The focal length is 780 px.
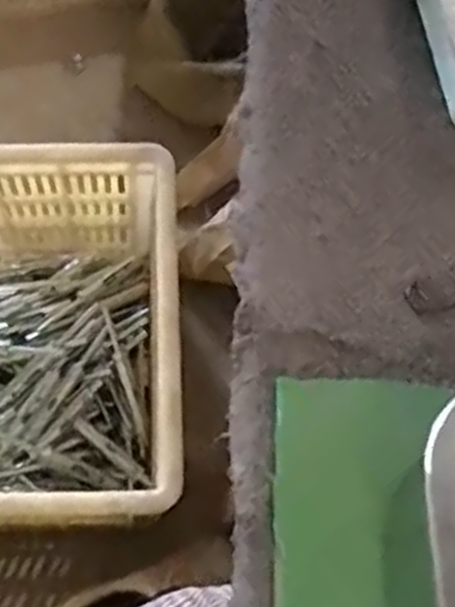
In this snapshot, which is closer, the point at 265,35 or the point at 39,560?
the point at 265,35

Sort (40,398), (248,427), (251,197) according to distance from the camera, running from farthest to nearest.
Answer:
(40,398) → (251,197) → (248,427)

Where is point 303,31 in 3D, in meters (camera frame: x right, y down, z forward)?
(0.037, -0.131, 0.369)

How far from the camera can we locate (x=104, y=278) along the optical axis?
0.831 m

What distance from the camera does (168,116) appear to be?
3.334 ft

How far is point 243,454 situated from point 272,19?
0.207 meters

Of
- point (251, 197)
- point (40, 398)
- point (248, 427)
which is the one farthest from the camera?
point (40, 398)

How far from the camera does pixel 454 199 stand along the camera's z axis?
0.348m

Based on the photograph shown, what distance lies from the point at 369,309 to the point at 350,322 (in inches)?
0.40

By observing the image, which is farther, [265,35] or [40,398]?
[40,398]

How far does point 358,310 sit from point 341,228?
3.7 cm

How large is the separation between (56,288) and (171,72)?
1.109 feet

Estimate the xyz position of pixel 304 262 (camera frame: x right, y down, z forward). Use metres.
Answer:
(0.032, -0.017, 0.329)

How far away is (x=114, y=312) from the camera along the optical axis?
2.704 feet

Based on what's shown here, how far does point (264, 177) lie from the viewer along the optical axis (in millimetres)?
344

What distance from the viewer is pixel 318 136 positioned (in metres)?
0.353

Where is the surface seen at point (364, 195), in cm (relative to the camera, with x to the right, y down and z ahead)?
(5.9, -4.8, 34.2)

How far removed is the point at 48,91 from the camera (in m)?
1.031

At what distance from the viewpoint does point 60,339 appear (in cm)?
79.9

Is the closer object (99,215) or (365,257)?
(365,257)

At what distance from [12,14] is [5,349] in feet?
1.656

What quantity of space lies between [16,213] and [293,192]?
0.491 metres

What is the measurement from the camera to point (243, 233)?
0.337 meters
